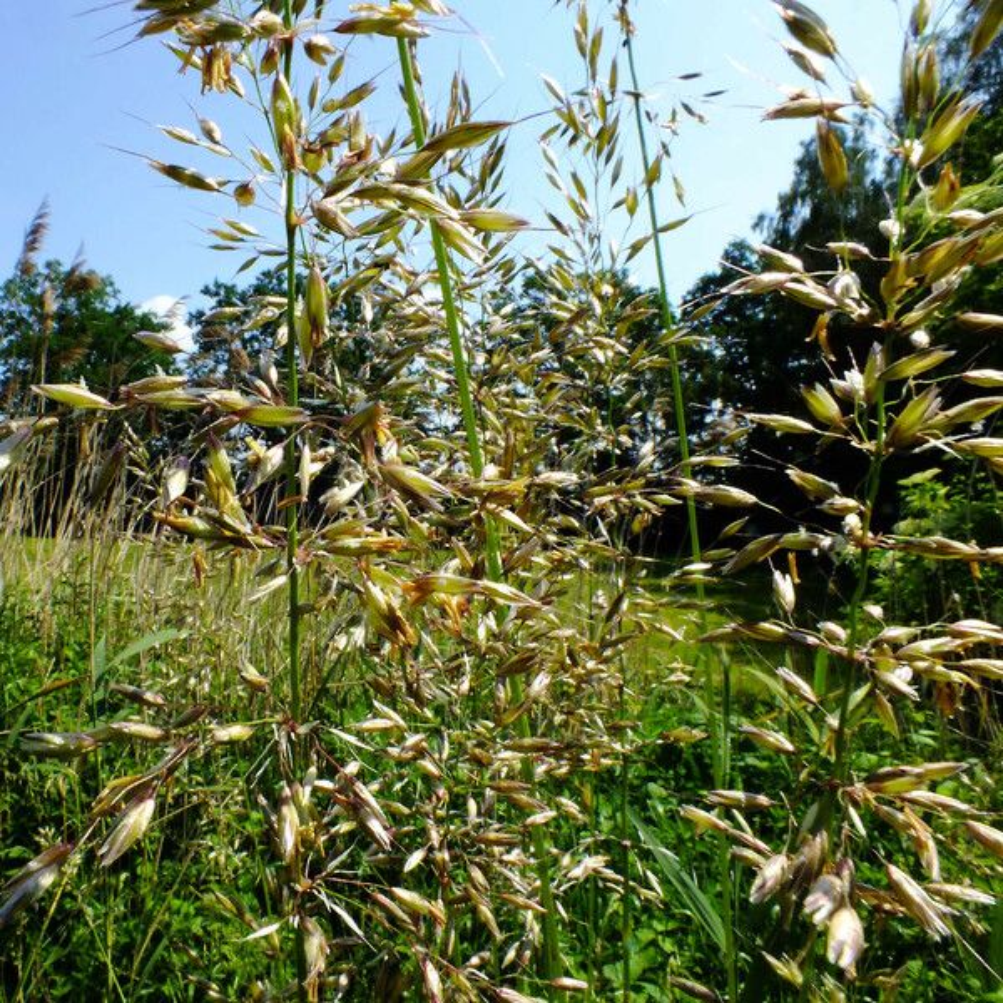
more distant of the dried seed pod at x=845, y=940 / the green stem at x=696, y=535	green stem
